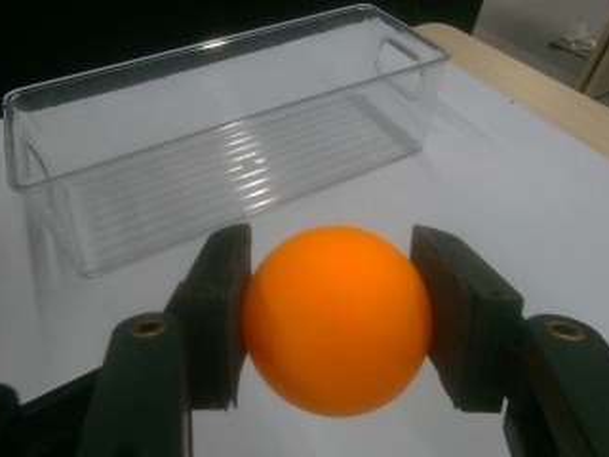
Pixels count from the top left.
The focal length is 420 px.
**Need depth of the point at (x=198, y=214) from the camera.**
About 26.4 centimetres.

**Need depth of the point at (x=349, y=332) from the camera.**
About 6.7 centimetres.

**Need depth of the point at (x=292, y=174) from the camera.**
About 26.5 centimetres.

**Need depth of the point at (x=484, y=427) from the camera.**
About 18.6 centimetres.

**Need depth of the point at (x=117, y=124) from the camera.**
About 28.0 centimetres.

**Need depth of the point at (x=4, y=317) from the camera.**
About 22.1 centimetres.

